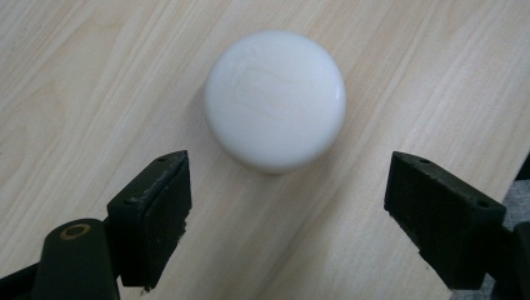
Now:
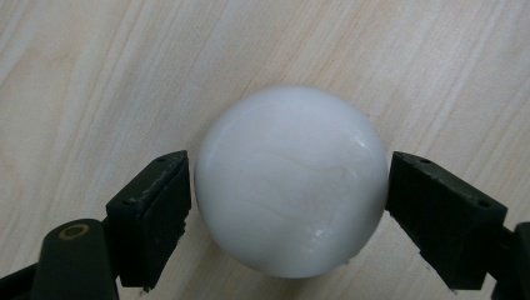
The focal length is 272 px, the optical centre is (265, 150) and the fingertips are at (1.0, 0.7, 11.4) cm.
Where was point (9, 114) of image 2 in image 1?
[65, 63]
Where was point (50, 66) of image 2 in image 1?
[102, 31]
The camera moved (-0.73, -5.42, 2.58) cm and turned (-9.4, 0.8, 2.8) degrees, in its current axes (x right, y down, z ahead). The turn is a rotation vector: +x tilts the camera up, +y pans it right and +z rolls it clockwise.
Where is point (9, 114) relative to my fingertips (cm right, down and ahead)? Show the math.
In image 1: (65, 63)
Lens distortion: small
With the camera's turn undone = (65, 63) rotated by (9.4, -0.8, -2.8) degrees = (40, 20)
Parallax in y = 20 - 114 = -94 px
Pixels from centre = 20 - 150 = -130 px
Depth = (focal length * move down - pixels from centre * move ahead) / parallax = (272 * (-5.42) - (-130) * 2.58) / (-94) = (-1474.24 - (-335.4)) / (-94) = -1138.84 / (-94) = 12.1 cm
Right of the camera = (x - centre x) * depth / focal length = (9 - 265) * 12.1 / 272 = -11.4 cm
Down from the camera = (y - centre y) * depth / focal length = (114 - 150) * 12.1 / 272 = -1.6 cm
Offset = (right, down, depth) - fingertips = (-11.4, -1.6, 12.1) - (1.0, 0.7, 11.4) = (-12.4, -2.3, 0.7) cm
Would closing now pinch that exact spot? no
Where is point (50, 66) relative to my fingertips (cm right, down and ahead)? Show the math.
In image 1: (102, 31)
Lens distortion: small
With the camera's turn undone = (102, 31) rotated by (9.4, -0.8, -2.8) degrees = (74, -19)
Parallax in y = -19 - 66 = -85 px
Pixels from centre = -19 - 150 = -169 px
Depth = (focal length * move down - pixels from centre * move ahead) / parallax = (272 * (-5.42) - (-169) * 2.58) / (-85) = (-1474.24 - (-436.02)) / (-85) = -1038.22 / (-85) = 12.2 cm
Right of the camera ~ -9.8 cm
Down from the camera ~ -3.8 cm
Offset = (right, down, depth) - fingertips = (-9.8, -3.8, 12.2) - (1.0, 0.7, 11.4) = (-10.8, -4.5, 0.8) cm
Would closing now pinch that exact spot? no
